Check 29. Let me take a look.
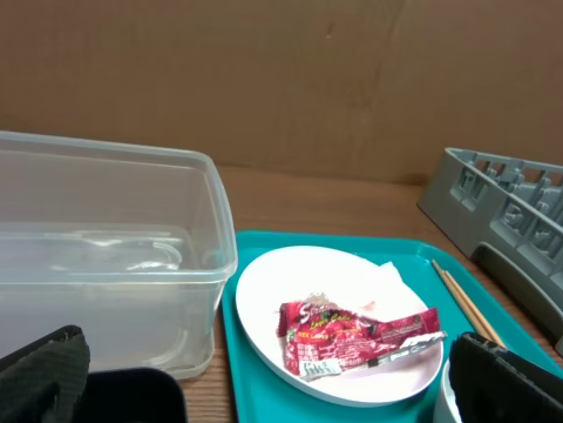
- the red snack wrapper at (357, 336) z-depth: 32 centimeters
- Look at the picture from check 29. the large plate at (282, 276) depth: 38 centimeters
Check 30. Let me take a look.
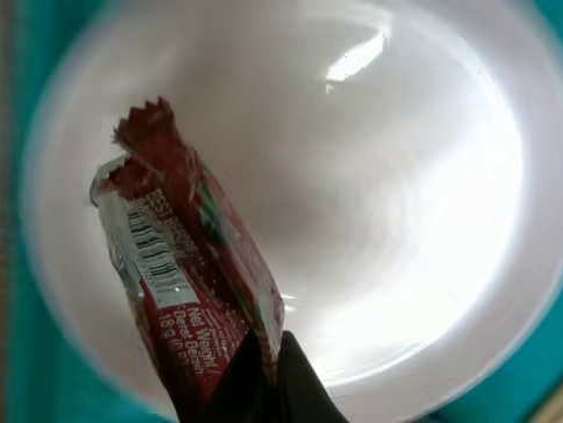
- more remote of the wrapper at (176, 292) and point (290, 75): point (290, 75)
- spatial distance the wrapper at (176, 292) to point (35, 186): 9 centimeters
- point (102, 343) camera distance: 17 centimeters
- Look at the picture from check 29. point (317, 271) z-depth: 40 centimeters
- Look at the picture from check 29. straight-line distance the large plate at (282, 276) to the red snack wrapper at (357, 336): 10 centimeters
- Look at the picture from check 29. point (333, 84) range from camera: 59 centimeters
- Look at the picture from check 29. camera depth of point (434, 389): 31 centimeters
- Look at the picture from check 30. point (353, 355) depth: 18 centimeters
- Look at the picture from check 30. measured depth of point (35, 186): 14 centimeters
